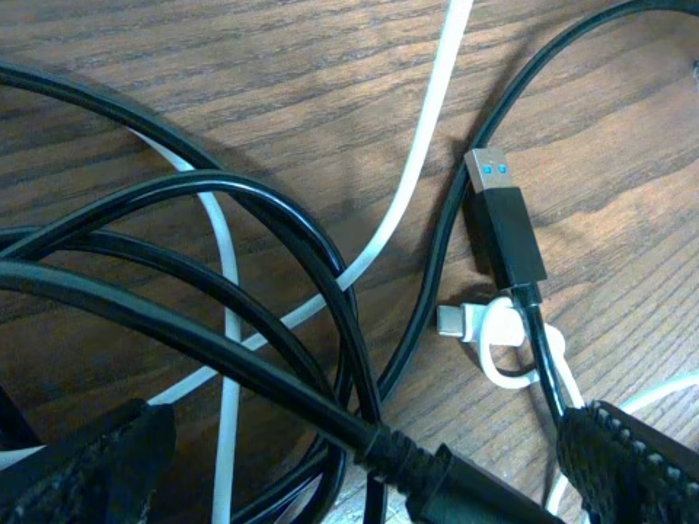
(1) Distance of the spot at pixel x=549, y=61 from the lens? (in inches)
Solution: Looks like 6.1 in.
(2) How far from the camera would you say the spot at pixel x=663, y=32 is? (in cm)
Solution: The spot at pixel x=663, y=32 sits about 18.0 cm away.
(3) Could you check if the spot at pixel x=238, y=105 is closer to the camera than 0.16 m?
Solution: yes
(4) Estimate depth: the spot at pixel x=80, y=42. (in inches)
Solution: Roughly 4.2 in.
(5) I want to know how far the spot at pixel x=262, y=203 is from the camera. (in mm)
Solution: The spot at pixel x=262, y=203 sits about 105 mm away.
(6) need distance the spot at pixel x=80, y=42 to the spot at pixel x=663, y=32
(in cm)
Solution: It's about 20.1 cm.
